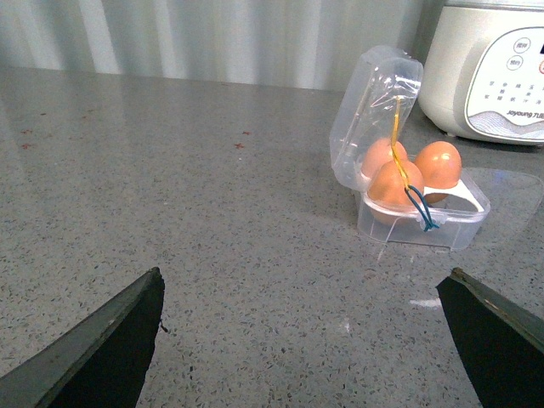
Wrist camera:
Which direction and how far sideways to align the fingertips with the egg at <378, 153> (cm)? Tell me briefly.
Close to 8.0 centimeters to the right.
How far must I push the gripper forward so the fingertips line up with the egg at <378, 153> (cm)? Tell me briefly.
That'd be 18.8 centimeters.
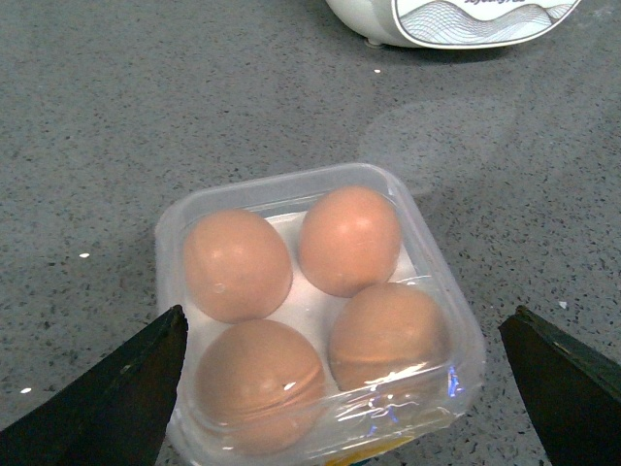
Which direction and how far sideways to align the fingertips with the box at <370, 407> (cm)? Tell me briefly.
Close to 1.0 centimeters to the right.
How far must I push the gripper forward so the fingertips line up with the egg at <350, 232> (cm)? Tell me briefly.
That'd be 4.5 centimeters.
